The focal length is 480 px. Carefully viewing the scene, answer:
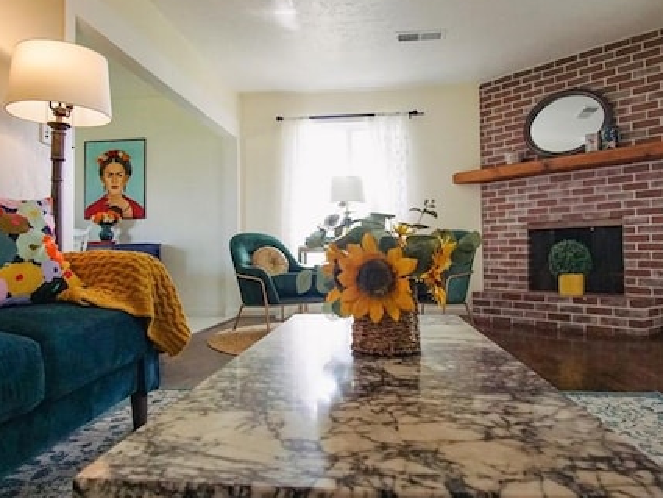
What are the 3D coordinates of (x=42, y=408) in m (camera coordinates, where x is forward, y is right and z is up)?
(1.18, -0.71, -0.39)

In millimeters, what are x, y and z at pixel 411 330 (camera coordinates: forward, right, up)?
(1023, 168, -172)

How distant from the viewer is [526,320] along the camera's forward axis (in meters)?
4.25

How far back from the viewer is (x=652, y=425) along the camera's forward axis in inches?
64.4

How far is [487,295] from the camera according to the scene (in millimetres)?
4549

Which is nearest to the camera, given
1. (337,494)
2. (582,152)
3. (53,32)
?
(337,494)

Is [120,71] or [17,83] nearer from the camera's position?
[17,83]

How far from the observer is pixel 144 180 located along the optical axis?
5139mm

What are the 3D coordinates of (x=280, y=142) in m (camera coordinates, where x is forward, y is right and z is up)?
(5.05, -0.54, 1.10)

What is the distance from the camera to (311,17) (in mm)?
3469

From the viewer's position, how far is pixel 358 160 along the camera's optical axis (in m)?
5.03

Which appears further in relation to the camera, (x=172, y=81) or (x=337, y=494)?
(x=172, y=81)

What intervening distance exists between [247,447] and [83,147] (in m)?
5.43

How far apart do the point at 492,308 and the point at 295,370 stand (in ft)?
13.0

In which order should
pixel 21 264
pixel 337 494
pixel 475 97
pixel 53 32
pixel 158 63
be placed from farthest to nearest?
1. pixel 475 97
2. pixel 158 63
3. pixel 53 32
4. pixel 21 264
5. pixel 337 494

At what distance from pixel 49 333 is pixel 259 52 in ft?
11.2

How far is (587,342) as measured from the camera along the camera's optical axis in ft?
10.8

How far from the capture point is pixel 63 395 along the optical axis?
1.25 m

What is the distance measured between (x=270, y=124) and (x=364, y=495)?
495cm

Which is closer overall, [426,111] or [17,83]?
[17,83]

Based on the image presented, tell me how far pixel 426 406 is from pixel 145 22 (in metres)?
3.38

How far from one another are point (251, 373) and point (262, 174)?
14.4 ft

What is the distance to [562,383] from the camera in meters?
2.23
